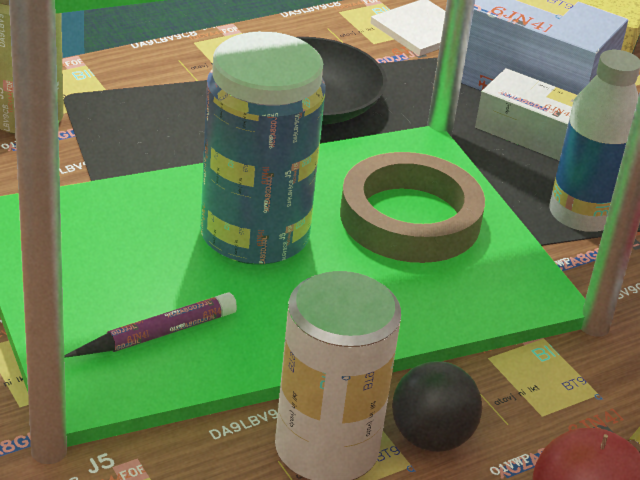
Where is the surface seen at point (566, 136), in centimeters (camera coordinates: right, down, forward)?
(18.7, -7.8, 110.0)

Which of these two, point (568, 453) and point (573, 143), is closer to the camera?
point (568, 453)

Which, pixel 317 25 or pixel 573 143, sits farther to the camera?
pixel 317 25

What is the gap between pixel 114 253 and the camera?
1.032 metres

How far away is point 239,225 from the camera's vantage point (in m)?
1.009

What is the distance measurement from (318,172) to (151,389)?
0.275 metres

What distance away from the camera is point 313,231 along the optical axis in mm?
1073

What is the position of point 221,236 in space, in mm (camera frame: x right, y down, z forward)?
(-69, -2, 1023)

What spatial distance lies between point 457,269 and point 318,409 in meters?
0.237

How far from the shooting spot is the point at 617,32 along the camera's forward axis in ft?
4.027

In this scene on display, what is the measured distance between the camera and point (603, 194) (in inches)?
43.36

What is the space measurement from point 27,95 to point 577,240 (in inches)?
20.70

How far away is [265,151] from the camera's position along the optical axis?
38.15 inches

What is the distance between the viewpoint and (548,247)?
1.105 m

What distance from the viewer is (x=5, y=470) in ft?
2.887

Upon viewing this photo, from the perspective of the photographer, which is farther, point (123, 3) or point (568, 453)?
point (568, 453)

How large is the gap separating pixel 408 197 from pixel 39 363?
0.379 metres

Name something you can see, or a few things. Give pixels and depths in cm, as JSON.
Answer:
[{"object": "jar", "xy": [261, 147], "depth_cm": 96.7}, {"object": "marker", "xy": [159, 325], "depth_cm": 95.7}]
